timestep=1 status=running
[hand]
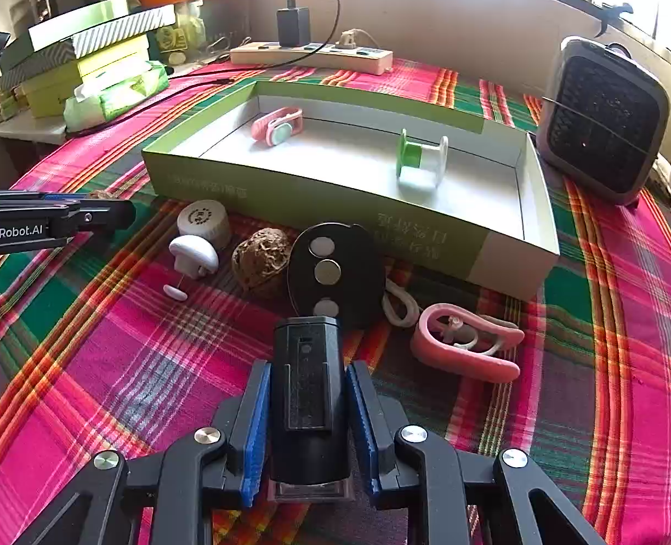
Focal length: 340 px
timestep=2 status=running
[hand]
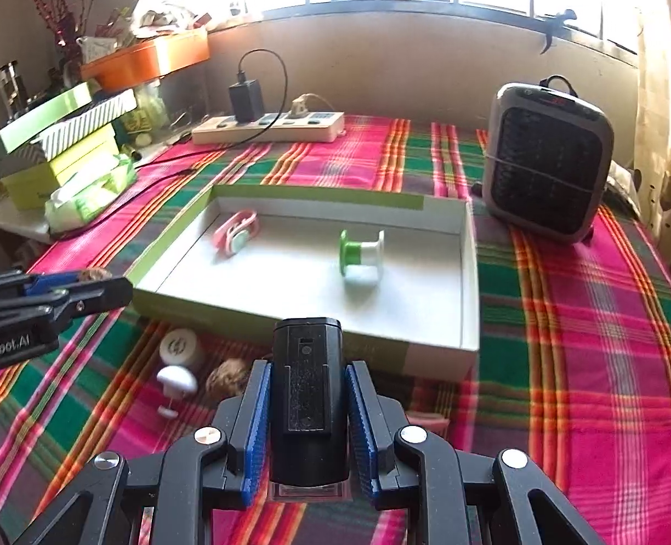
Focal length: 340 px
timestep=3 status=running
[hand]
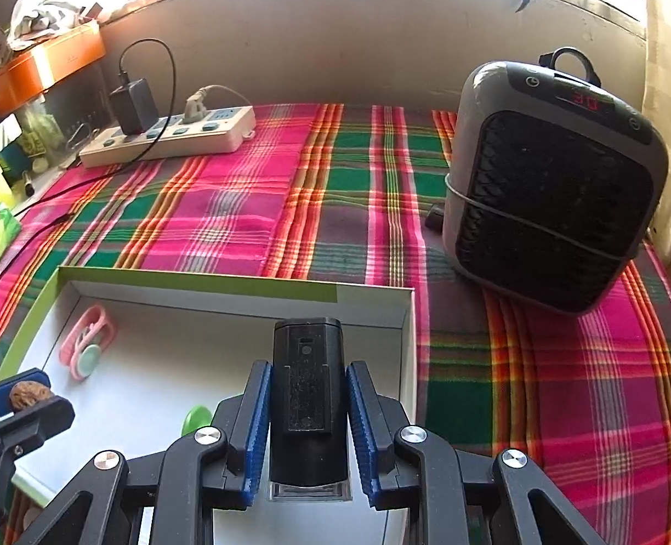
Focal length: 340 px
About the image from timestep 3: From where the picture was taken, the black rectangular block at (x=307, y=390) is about 11 cm away.
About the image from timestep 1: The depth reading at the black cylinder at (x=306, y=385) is 11 cm.
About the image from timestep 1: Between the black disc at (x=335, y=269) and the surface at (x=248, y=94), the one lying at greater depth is the surface at (x=248, y=94).
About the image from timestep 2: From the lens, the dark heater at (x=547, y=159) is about 23 cm away.
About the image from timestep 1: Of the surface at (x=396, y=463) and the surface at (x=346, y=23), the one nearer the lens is the surface at (x=396, y=463).
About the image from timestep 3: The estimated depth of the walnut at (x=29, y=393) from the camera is 10 cm.
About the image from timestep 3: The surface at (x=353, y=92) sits 45 cm from the camera.
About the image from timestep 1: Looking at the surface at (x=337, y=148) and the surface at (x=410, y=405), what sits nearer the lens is the surface at (x=410, y=405).
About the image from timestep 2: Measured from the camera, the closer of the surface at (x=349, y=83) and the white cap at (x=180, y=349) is the white cap at (x=180, y=349).
